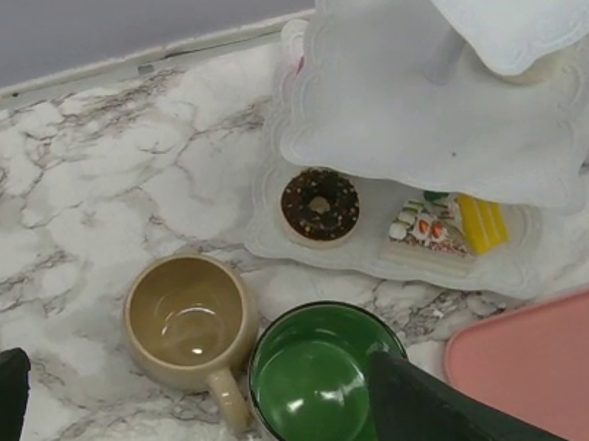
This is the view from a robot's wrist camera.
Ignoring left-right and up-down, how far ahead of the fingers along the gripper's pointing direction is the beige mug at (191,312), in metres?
0.208 metres
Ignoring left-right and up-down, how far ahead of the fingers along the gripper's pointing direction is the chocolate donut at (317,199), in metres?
0.298 metres
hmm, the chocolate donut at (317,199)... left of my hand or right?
right
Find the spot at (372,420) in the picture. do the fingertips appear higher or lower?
higher
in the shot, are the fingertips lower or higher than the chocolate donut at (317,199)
lower
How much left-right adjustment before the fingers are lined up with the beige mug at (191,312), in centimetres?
left by 1.9 centimetres
